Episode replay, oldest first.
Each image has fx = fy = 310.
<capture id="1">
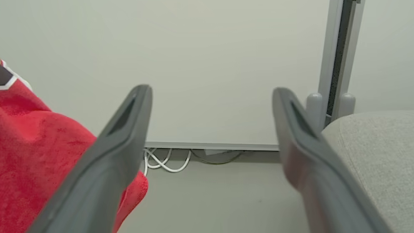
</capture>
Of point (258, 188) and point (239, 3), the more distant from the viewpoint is point (258, 188).
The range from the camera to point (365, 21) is 66.3 cm.
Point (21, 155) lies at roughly 18.6 cm from the camera.
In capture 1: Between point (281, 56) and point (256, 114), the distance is 17.1 cm.
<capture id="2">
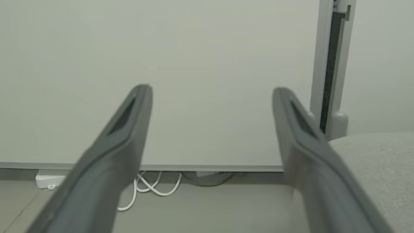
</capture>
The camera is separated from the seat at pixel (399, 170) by 37.8 cm.
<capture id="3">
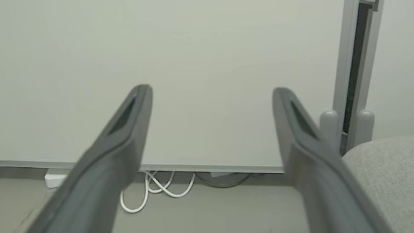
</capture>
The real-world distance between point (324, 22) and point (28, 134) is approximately 78.9 cm.
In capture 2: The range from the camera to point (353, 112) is 74.9 cm.
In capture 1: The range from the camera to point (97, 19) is 71.8 cm.
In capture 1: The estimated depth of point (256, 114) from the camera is 81.4 cm.
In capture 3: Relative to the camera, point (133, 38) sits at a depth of 66.7 cm.
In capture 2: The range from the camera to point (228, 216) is 80.5 cm.
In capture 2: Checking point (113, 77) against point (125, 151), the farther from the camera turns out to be point (113, 77).
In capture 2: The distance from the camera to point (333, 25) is 66.0 cm.
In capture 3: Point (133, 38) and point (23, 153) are 48.1 cm apart.
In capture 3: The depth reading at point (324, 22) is 60.4 cm.
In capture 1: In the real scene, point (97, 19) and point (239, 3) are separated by 34.1 cm, point to point.
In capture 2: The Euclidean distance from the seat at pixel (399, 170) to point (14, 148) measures 92.6 cm.
